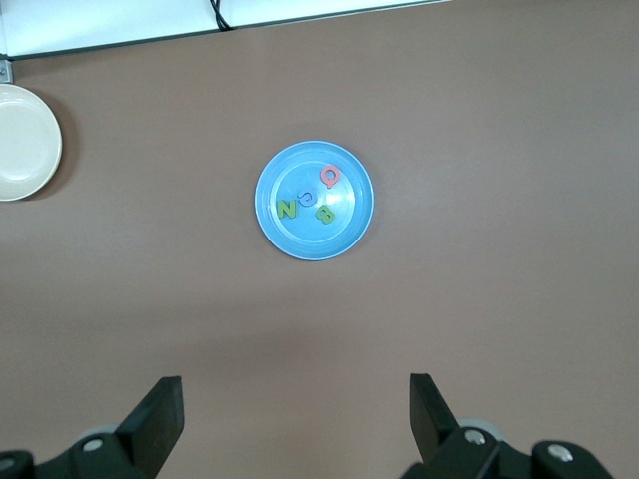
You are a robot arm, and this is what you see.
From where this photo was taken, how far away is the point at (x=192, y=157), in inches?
I'd estimate 26.4 inches.

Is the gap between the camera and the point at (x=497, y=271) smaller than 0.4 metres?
no

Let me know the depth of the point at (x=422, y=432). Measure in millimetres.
Close to 130 millimetres.

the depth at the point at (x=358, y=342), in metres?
Estimated at 0.660 metres.

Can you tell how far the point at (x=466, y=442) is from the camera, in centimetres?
Roughly 10.1 centimetres.

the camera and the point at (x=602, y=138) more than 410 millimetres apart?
yes

